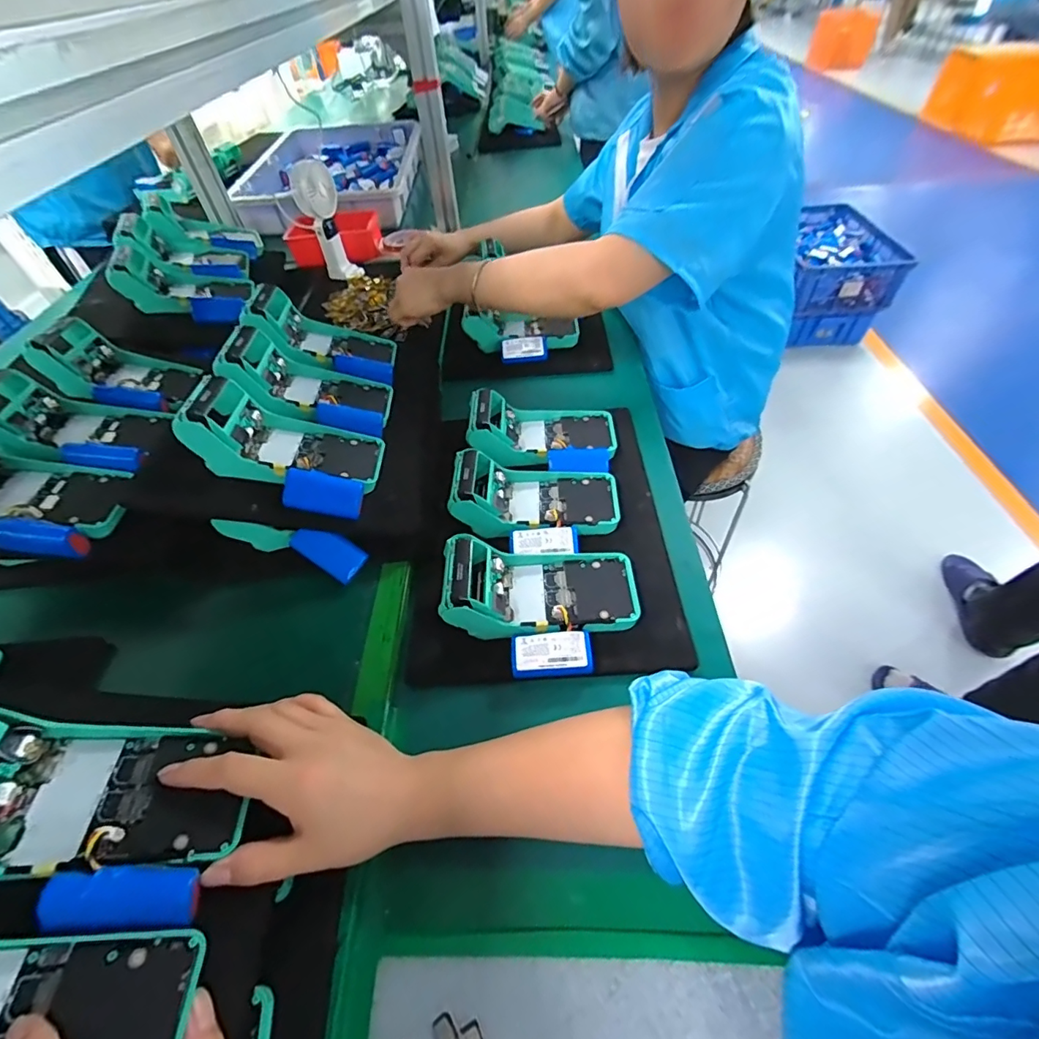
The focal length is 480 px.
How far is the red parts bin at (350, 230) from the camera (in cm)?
93.2
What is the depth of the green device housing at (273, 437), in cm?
46.6
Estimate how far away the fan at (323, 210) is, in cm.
82.8
